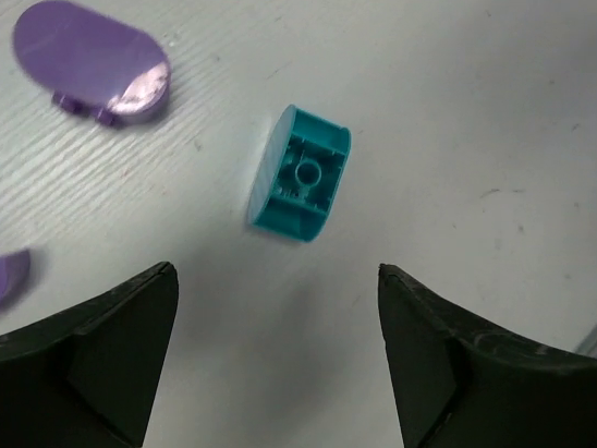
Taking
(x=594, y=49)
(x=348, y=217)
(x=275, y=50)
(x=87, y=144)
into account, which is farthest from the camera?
(x=594, y=49)

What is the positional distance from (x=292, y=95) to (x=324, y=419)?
0.19 meters

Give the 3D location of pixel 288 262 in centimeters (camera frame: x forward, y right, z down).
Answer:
(24.5, -0.6, 2.2)

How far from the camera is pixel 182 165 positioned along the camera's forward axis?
22.4 cm

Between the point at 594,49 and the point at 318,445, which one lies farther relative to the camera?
the point at 594,49

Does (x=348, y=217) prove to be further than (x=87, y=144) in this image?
Yes

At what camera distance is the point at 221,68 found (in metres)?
0.23

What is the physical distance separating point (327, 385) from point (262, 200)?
127mm

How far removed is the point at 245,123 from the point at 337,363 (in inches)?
5.93

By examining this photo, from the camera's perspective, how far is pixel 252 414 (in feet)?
0.80

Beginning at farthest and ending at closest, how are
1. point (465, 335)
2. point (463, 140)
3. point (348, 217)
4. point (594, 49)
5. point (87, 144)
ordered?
point (594, 49), point (463, 140), point (348, 217), point (87, 144), point (465, 335)

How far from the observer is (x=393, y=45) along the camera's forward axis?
0.26 metres

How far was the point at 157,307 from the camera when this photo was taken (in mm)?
128

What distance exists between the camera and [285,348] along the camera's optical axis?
9.78 inches

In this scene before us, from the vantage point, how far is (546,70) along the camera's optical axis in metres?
0.29

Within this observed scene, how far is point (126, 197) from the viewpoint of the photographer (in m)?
0.22

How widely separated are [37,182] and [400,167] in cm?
19.8

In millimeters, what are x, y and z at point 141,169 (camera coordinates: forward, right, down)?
(218, -81, -28)

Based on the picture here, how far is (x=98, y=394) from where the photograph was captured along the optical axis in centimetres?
9.0

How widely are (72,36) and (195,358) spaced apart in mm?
167

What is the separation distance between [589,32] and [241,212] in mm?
274

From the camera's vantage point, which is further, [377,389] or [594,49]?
[594,49]

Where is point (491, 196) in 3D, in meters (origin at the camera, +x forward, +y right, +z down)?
(0.284, 0.128, -0.018)
